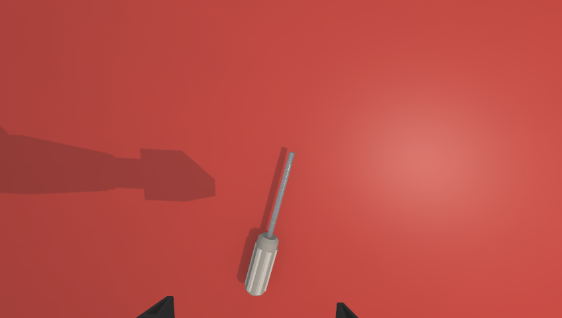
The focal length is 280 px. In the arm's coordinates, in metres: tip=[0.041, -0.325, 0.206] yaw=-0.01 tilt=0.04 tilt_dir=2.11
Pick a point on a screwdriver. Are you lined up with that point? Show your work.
Screwdriver: at (266, 246)
Spot straight below the gripper: (271, 208)
Offset right in the image ~ -0.002 m
Offset up in the image ~ -0.028 m
Image right, in the arm's axes = (cos(yaw), sin(yaw)) = (cos(-0.01), sin(-0.01)) = (1.000, -0.010)
Image up, in the arm's axes = (-sin(yaw), cos(yaw)) = (0.010, 1.000)
Move = offset right * image right + offset up * image up = -0.002 * (1.000, -0.010) + (-0.028) * (0.010, 1.000) = (-0.002, -0.028) m
Goal = tip + move = (0.041, -0.325) + (-0.002, -0.028) = (0.039, -0.353) m
Distance to move = sqrt((-0.002)**2 + (-0.028)**2) = 0.028 m
Lined up (within 0.02 m)? 0.028 >= 0.02, so no
